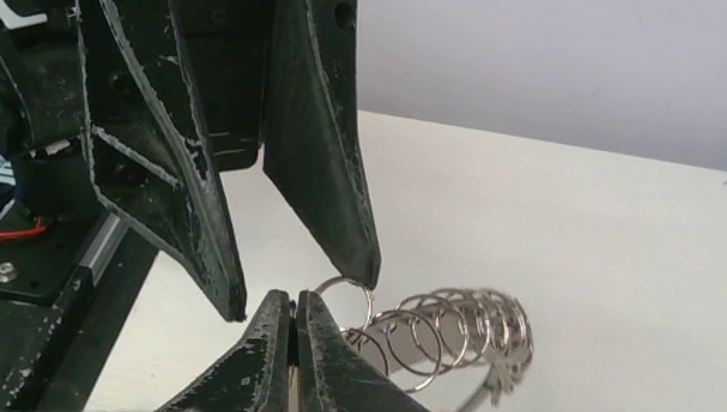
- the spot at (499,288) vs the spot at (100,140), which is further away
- the spot at (499,288)
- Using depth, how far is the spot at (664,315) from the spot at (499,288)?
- 0.128 m
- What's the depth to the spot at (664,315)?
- 0.485 m
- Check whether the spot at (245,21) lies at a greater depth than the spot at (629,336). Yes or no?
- no
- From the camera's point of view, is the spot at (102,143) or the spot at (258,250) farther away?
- the spot at (258,250)
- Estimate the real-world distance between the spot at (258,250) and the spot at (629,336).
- 0.283 m
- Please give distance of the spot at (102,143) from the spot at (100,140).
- 0.001 m
